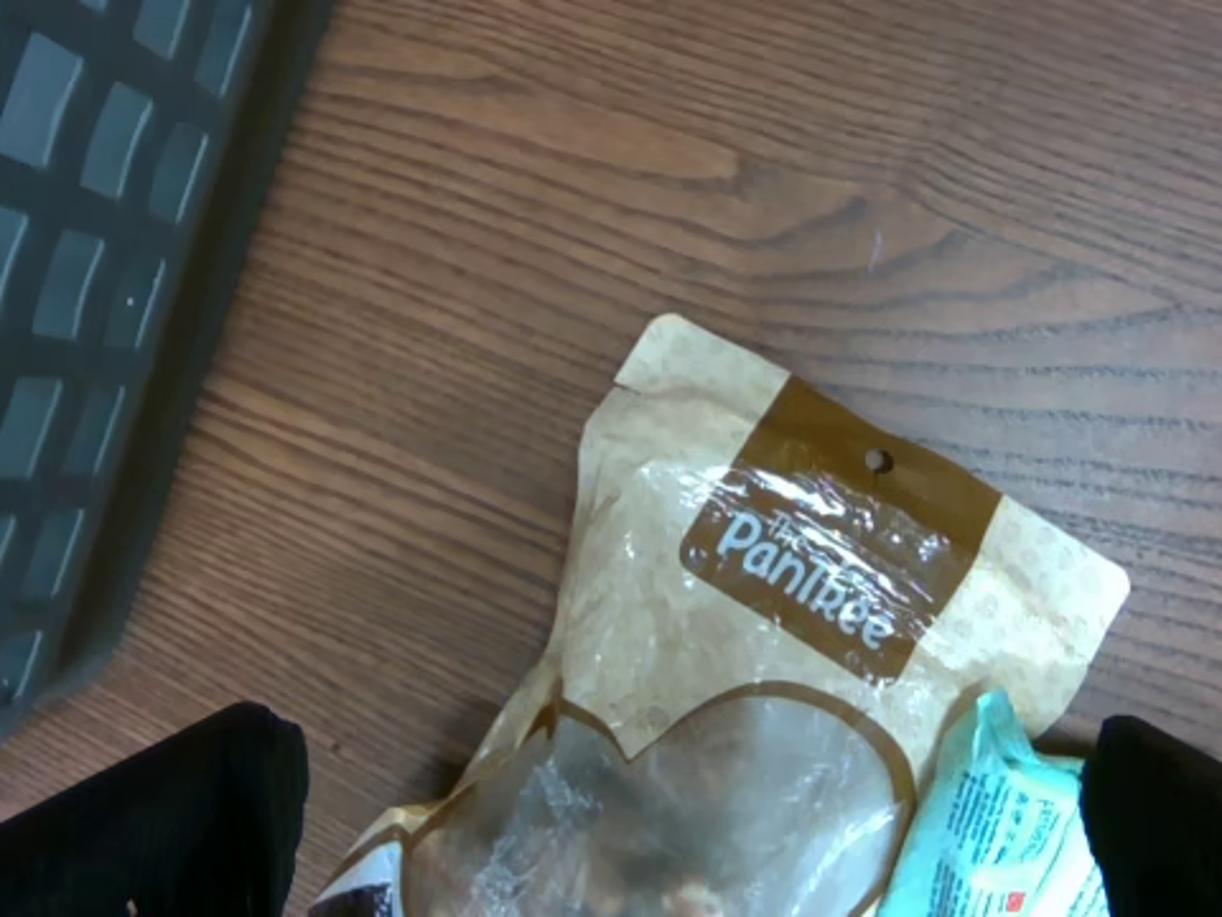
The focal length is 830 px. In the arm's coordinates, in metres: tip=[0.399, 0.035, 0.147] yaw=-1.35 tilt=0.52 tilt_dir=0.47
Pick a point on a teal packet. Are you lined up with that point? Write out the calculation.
Teal packet: pixel (996, 857)
Going straight down, the gripper lands at: (744, 607)
Gap right in the image ≈ 0.065 m
Gap up in the image ≈ -0.060 m
Image right, in the arm's axes = (cos(yaw), sin(yaw)) = (cos(-1.35), sin(-1.35)) = (0.219, -0.976)
Image up, in the arm's axes = (-sin(yaw), cos(yaw)) = (0.976, 0.219)
Move = gap right · image right + gap up · image up = 0.065 · (0.219, -0.976) + (-0.060) · (0.976, 0.219) = (-0.044, -0.077) m
New position = tip + move = (0.399, 0.035) + (-0.044, -0.077) = (0.355, -0.042) m
Distance to move = √((-0.044)² + (-0.077)²) = 0.089 m
Lined up (within 0.02 m)? 0.089 ≥ 0.02, so no
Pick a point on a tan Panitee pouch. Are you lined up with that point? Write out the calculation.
Tan Panitee pouch: pixel (815, 587)
Going straight down, the gripper lands at: (744, 607)
Gap right in the image ≈ 0.020 m
Gap up in the image ≈ 0.005 m
Image right, in the arm's axes = (cos(yaw), sin(yaw)) = (cos(-1.35), sin(-1.35)) = (0.219, -0.976)
Image up, in the arm's axes = (-sin(yaw), cos(yaw)) = (0.976, 0.219)
Move = gap right · image right + gap up · image up = 0.020 · (0.219, -0.976) + 0.005 · (0.976, 0.219) = (0.009, -0.018) m
New position = tip + move = (0.399, 0.035) + (0.009, -0.018) = (0.408, 0.017) m
Distance to move = √(0.009² + (-0.018)²) = 0.02012 m
Lined up (within 0.02 m)? 0.02012 ≥ 0.02, so no
